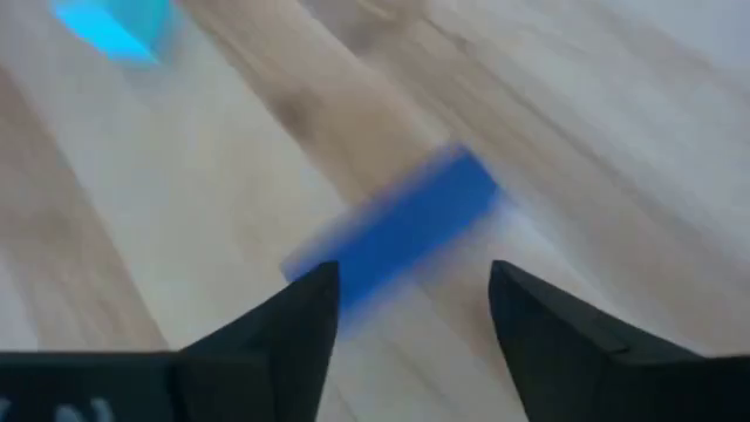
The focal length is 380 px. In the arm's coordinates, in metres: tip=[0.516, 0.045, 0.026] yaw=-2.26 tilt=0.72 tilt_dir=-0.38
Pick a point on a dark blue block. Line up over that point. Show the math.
Dark blue block: at (393, 229)
Going straight down, the gripper lands at: (427, 287)
Offset right in the image: about -0.011 m
Offset up in the image: about 0.022 m
Image right, in the arm's axes = (cos(yaw), sin(yaw)) = (cos(-2.26), sin(-2.26)) = (-0.636, -0.772)
Image up, in the arm's axes = (-sin(yaw), cos(yaw)) = (0.772, -0.636)
Move = offset right * image right + offset up * image up = -0.011 * (-0.636, -0.772) + 0.022 * (0.772, -0.636) = (0.024, -0.005) m
New position = tip + move = (0.516, 0.045) + (0.024, -0.005) = (0.540, 0.040) m
Distance to move = sqrt(0.024^2 + (-0.005)^2) = 0.025 m
Already lined up (within 0.02 m)? 0.025 >= 0.02, so no
